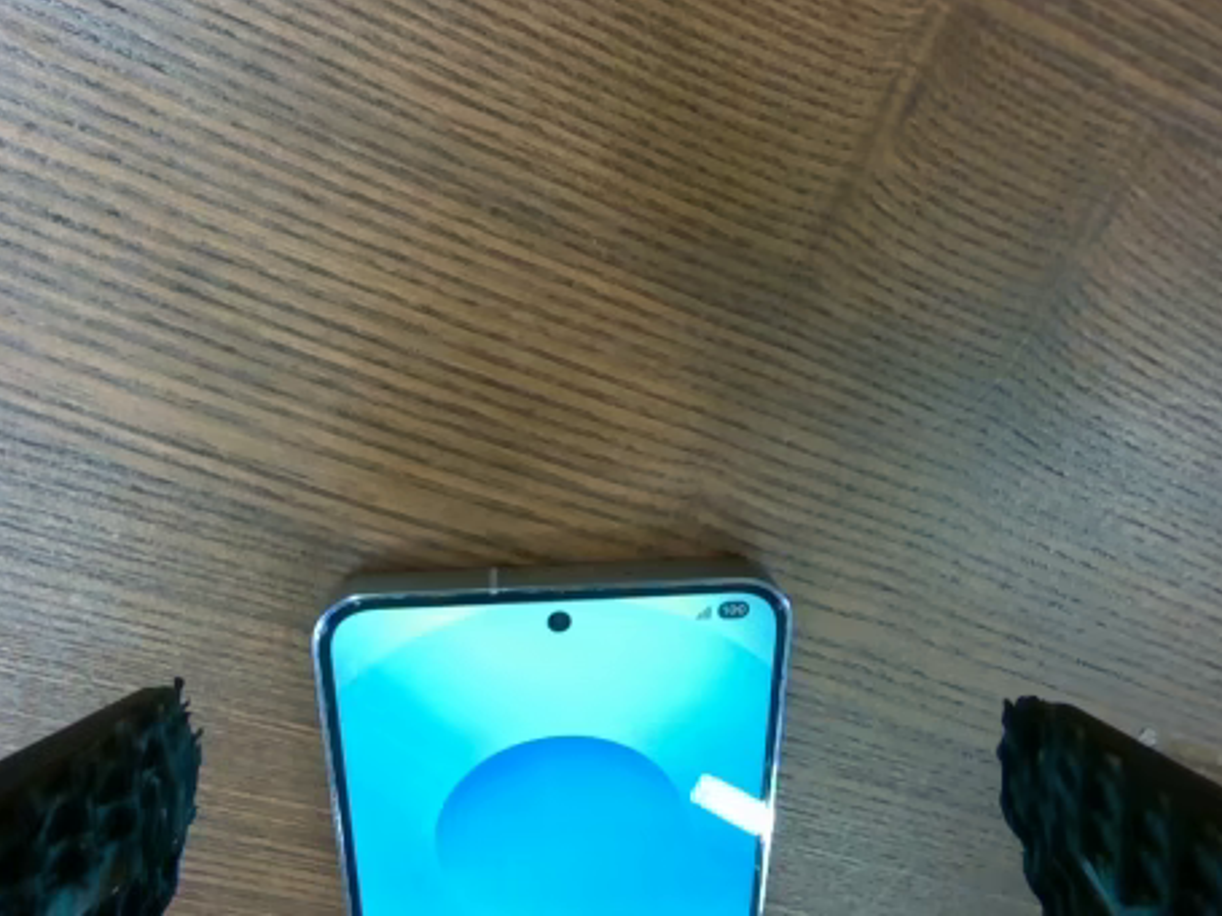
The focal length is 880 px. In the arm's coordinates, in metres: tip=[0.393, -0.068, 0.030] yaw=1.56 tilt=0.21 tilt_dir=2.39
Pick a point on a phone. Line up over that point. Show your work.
Phone: at (551, 697)
Where the gripper would land: (577, 599)
Error right in the picture ≈ -0.004 m
Error up in the picture ≈ -0.016 m
Picture right, in the arm's axes = (cos(yaw), sin(yaw)) = (cos(1.56), sin(1.56)) = (0.011, 1.000)
Picture up, in the arm's axes = (-sin(yaw), cos(yaw)) = (-1.000, 0.011)
Move = error right × picture right + error up × picture up = -0.004 × (0.011, 1.000) + (-0.016) × (-1.000, 0.011) = (0.016, -0.004) m
Target = tip + move = (0.393, -0.068) + (0.016, -0.004) = (0.409, -0.072) m
Distance to move = √(0.016² + (-0.004)²) = 0.016 m
Lined up before the move (within 0.02 m)? 0.016 < 0.02, so yes
